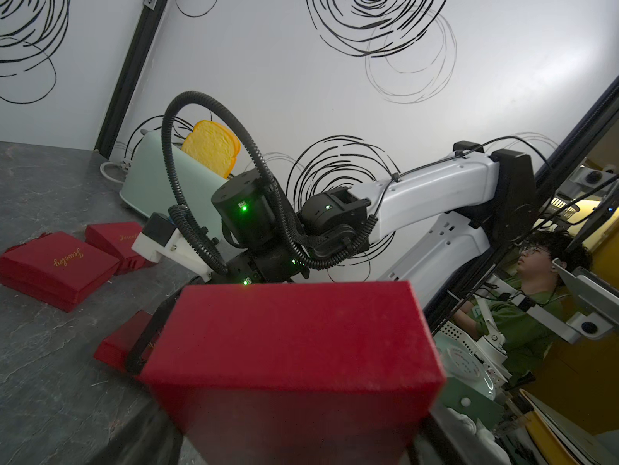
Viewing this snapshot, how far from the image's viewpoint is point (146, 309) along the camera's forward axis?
1.175 feet

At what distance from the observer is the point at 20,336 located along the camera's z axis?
0.792ft

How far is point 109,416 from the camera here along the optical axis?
9.27 inches

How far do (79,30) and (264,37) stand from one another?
1.302 feet

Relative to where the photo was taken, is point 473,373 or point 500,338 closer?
point 473,373

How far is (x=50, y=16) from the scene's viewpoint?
46.9cm

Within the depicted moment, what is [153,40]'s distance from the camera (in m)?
0.654

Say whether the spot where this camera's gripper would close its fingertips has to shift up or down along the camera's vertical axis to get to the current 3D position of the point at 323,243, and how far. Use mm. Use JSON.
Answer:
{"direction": "up", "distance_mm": 40}

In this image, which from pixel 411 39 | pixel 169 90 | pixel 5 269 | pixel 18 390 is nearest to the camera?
pixel 18 390

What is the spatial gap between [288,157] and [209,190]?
247 millimetres

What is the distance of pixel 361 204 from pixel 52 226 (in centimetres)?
46.6

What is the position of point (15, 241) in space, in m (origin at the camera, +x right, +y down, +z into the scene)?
(-0.393, 0.011, 0.320)

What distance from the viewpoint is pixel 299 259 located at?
0.919 feet

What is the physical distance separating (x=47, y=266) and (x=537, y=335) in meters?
1.551

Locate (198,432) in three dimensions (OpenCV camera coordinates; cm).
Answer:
(-3.2, 5.4, 7.3)

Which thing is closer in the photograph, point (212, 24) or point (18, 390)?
point (18, 390)

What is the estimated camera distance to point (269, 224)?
0.262 meters

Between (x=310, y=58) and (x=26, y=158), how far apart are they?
24.85 inches

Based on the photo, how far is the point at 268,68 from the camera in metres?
0.645

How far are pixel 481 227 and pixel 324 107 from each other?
44.7cm

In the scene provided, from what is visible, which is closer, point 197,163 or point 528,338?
point 197,163

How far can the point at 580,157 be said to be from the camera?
24.17 inches

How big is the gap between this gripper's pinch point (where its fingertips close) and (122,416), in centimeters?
26.0

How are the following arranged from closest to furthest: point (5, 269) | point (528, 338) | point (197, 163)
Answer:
1. point (5, 269)
2. point (197, 163)
3. point (528, 338)

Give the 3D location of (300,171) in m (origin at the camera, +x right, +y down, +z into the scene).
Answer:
(-0.026, -0.151, 0.688)

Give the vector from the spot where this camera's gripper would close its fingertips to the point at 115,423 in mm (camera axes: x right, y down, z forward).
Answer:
(-179, 120, 139)

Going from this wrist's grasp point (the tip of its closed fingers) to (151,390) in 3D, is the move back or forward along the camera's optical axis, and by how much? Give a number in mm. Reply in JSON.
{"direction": "back", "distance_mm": 32}
